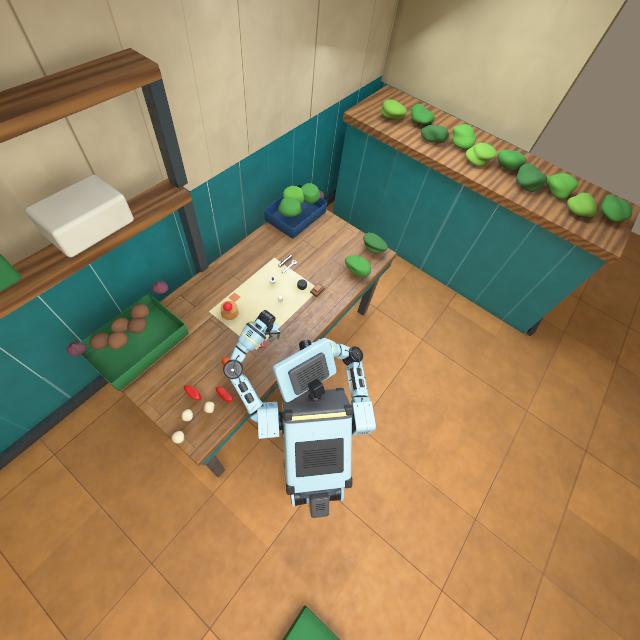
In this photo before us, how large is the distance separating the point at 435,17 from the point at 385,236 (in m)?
1.765

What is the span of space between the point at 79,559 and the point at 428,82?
173.74 inches

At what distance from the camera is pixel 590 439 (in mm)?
2917

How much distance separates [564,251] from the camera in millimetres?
2670

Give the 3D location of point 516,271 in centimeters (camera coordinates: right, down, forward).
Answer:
(162.3, -40.1, 302.1)

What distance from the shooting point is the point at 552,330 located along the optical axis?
3.450 metres

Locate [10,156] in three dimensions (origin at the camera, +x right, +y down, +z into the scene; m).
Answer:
(-1.264, -0.668, 1.494)

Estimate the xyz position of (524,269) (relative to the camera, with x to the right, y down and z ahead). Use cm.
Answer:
(165.7, -40.9, 296.4)

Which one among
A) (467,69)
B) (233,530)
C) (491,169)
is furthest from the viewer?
(467,69)

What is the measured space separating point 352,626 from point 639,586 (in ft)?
6.344

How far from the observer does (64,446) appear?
2.515 meters

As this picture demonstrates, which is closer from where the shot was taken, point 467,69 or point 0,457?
point 0,457

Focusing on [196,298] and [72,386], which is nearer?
[196,298]

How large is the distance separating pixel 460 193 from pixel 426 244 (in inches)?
24.64

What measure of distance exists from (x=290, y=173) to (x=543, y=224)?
2.025 metres

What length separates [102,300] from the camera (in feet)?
7.626

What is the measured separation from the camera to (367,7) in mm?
2725

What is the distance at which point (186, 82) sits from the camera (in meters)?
1.920

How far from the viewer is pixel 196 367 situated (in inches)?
81.30

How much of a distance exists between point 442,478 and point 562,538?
0.870 meters

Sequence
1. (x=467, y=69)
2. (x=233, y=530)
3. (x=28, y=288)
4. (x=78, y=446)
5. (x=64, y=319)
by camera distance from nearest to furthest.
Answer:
(x=28, y=288) < (x=64, y=319) < (x=233, y=530) < (x=78, y=446) < (x=467, y=69)

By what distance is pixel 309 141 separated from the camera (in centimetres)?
313.4
